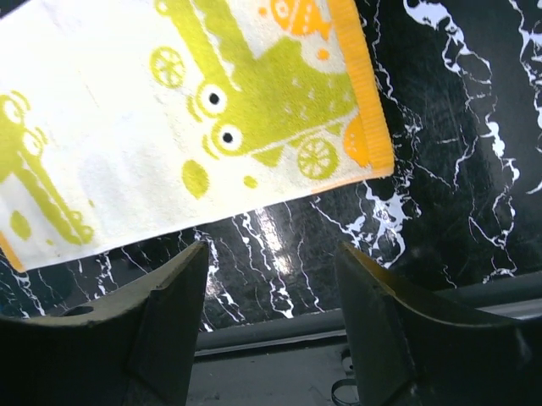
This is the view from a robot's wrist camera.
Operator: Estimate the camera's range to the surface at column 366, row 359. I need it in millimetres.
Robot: Estimated at 103 mm.
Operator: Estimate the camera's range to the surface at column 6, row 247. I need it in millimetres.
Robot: Estimated at 421 mm.
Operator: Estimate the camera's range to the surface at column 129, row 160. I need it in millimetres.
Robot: Estimated at 334 mm.
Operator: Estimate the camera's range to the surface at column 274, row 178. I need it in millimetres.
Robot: Estimated at 303 mm.
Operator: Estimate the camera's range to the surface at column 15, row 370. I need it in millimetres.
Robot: Estimated at 43 mm.
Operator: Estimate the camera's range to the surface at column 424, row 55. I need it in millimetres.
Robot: Estimated at 245 mm.
